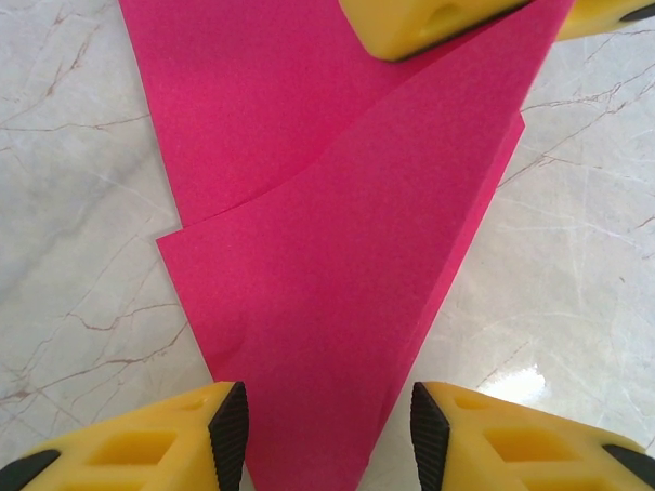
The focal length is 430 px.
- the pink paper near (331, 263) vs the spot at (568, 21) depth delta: 1.2 inches
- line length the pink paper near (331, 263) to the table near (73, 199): 2.5 inches
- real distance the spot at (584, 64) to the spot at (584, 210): 1.8 inches
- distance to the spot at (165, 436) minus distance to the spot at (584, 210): -2.0 inches
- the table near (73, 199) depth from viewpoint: 3.9 inches
